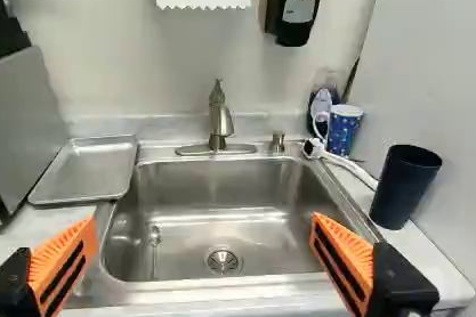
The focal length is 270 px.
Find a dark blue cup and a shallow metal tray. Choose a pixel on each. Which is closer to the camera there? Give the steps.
Dark blue cup: pixel (406, 186), depth ≈ 52.6 cm
Shallow metal tray: pixel (85, 172), depth ≈ 76.6 cm
Compare the depths: 52.6 < 76.6
Answer: dark blue cup
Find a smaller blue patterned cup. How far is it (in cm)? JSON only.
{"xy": [341, 130], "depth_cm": 78.1}
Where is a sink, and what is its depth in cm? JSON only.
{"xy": [219, 216], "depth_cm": 89.0}
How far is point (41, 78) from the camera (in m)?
0.74
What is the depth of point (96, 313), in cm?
45.0
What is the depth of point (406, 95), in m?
0.62
